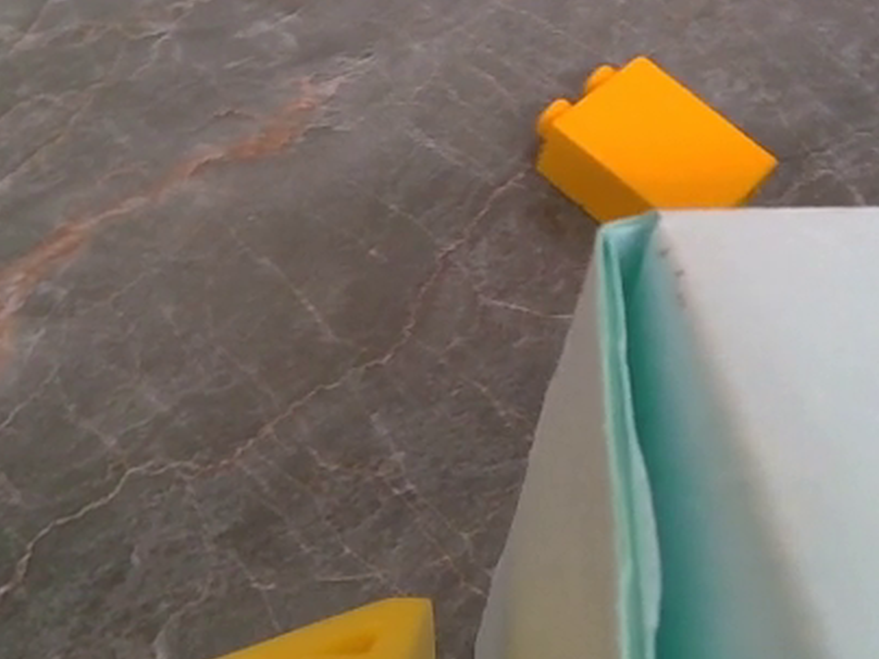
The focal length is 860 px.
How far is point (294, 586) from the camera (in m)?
0.135
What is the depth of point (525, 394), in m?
0.159
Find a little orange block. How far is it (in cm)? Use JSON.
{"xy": [640, 144], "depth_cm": 17.4}
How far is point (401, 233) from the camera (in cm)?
17.0
